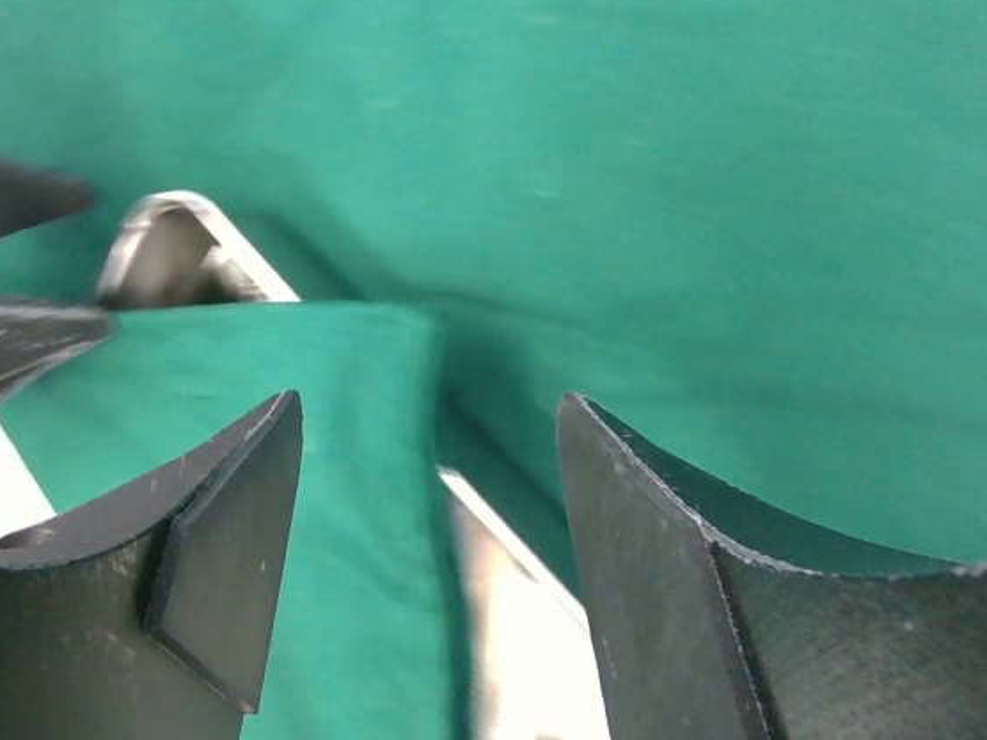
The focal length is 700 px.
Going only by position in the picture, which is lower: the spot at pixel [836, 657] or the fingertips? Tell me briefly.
In the picture, the spot at pixel [836, 657] appears lower than the fingertips.
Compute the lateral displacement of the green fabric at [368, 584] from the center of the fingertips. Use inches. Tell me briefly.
Estimate: 0.8 inches to the left.
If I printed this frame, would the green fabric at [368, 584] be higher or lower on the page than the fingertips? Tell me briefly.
In the frame, the green fabric at [368, 584] appears lower than the fingertips.
